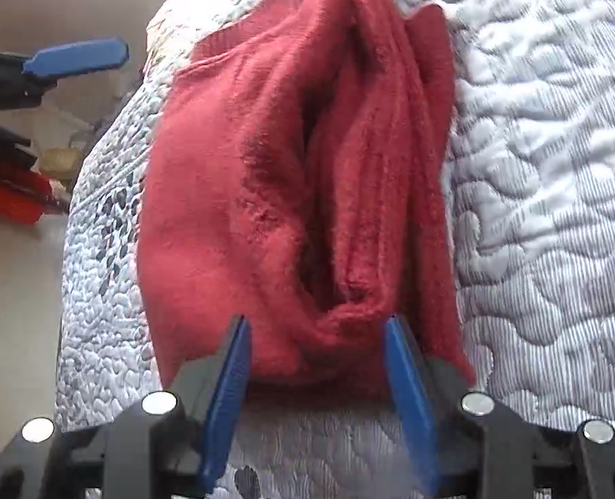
In this image, the depth of the surface at <295, 393> is roughly 25.0 centimetres.
Comparing the surface at <13, 386> and the surface at <355, 13>, the more distant object is the surface at <13, 386>.
From the look of it, the surface at <70, 109> is 242.9 centimetres from the camera.
From the camera's viewpoint, the farther of the surface at <406, 130> and the surface at <1, 313> is the surface at <1, 313>.
The depth at the surface at <94, 313> is 52.9 centimetres.
